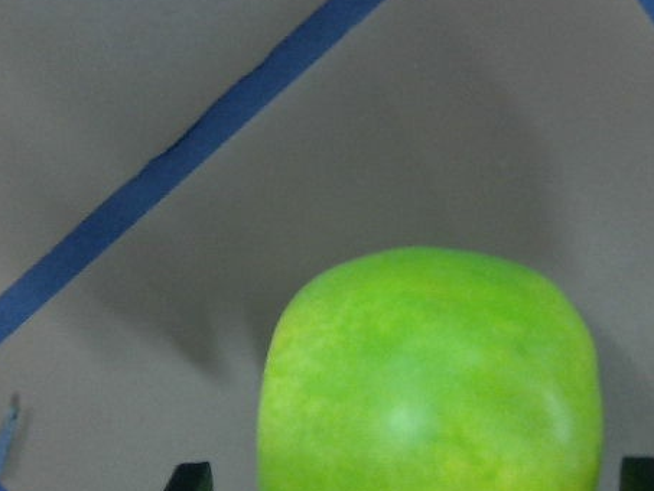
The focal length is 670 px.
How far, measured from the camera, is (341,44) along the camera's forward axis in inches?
7.01

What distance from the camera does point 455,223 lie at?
18.7 centimetres

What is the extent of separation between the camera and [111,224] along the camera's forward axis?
18.7 centimetres

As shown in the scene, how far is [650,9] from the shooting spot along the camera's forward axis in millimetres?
176

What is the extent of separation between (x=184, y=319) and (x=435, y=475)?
0.318 ft

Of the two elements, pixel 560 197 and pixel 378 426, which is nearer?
pixel 378 426

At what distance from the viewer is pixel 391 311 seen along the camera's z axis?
130 mm

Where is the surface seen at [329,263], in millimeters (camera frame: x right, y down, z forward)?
(1, 5, 189)

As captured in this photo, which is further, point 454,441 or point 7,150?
point 7,150

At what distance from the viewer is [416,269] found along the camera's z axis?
0.139 metres

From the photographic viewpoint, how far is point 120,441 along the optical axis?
19.9 cm

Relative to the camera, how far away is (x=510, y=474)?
11.8 centimetres

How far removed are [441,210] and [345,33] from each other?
5.4 cm

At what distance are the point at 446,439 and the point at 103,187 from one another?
0.384 ft

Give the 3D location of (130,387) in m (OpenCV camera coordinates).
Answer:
(-0.056, 0.041, 0.196)

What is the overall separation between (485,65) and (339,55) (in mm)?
40

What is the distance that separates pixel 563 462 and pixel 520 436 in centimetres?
1.1

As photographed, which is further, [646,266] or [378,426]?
[646,266]

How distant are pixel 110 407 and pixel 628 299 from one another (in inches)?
6.03

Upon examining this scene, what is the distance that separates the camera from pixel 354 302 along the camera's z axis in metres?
0.134

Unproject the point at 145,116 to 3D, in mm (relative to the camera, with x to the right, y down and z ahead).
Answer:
(-49, -35, 182)
